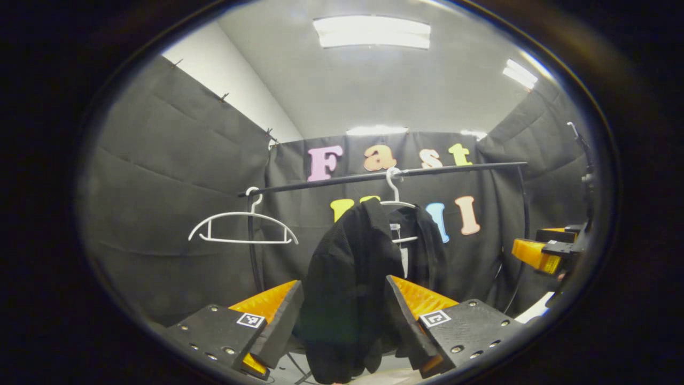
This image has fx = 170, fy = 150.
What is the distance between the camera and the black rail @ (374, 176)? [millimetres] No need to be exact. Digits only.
462
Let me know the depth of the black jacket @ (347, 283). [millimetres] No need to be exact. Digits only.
266
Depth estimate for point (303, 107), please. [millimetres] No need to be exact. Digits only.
2511
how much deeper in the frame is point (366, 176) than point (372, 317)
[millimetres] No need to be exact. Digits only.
227
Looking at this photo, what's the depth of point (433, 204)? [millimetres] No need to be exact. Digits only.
981
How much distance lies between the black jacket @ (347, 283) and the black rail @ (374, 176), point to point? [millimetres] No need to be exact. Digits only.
317
